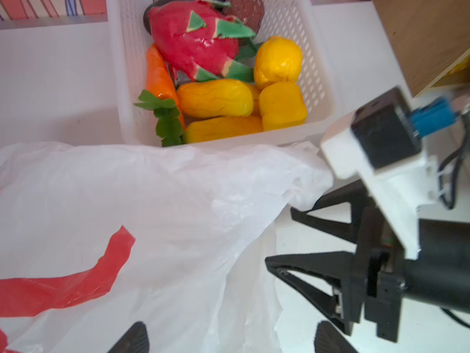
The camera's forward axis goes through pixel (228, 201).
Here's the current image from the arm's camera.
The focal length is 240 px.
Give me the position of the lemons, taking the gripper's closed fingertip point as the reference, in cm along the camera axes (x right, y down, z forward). [6.0, -22.3, 22.2]
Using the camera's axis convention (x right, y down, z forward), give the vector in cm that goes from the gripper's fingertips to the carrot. [-9.7, -21.1, 23.3]
